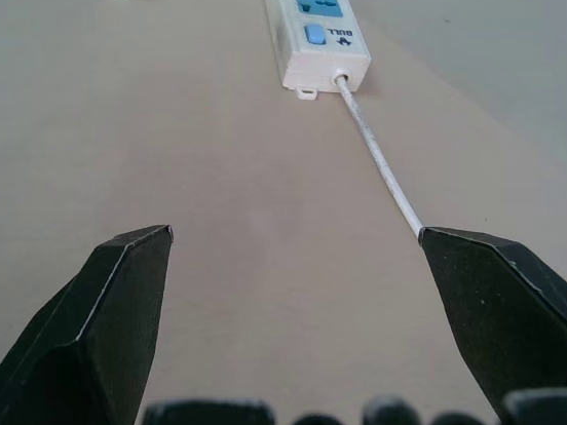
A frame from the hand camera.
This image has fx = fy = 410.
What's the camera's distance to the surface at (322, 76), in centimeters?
Around 29.1 centimeters

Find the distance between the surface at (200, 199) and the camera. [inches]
Around 9.1 inches

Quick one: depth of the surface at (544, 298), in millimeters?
Around 65 millimeters

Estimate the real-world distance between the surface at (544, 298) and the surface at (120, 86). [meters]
Around 0.260 meters

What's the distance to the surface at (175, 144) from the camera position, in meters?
Around 0.246 meters

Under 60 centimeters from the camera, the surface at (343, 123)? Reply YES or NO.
YES

